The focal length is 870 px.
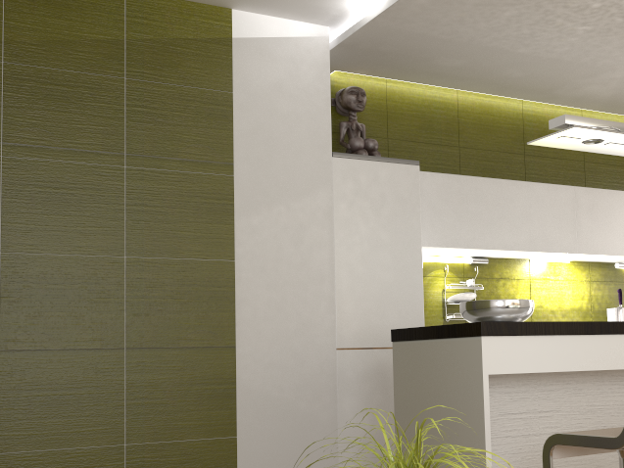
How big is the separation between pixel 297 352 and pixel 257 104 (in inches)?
49.3

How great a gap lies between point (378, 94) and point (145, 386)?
2314mm

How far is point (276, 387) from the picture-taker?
422 cm

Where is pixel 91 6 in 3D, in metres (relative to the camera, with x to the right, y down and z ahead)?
(-1.00, -1.03, 4.10)

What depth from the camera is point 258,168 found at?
4.34 m

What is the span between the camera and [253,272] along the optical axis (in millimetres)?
4252

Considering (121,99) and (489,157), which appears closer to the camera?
(121,99)

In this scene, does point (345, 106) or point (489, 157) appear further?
point (489, 157)

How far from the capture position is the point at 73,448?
3.79 m

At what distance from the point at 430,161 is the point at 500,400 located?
2258 millimetres

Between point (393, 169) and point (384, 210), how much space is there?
23cm

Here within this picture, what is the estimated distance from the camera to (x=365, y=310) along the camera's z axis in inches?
177

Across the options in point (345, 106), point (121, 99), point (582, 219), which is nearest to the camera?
point (121, 99)

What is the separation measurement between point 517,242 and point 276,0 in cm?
201

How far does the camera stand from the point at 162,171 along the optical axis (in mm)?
4131

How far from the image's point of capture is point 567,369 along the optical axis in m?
3.30

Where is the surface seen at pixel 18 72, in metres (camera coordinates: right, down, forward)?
(-1.27, -0.70, 3.93)

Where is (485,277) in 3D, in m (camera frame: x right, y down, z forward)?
(1.09, 0.27, 5.41)

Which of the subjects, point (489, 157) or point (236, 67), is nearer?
point (236, 67)

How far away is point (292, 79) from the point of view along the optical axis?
4493mm

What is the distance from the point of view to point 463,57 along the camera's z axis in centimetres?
484

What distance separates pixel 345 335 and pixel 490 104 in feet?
6.77

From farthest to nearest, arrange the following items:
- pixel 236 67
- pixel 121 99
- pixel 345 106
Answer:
pixel 345 106 → pixel 236 67 → pixel 121 99
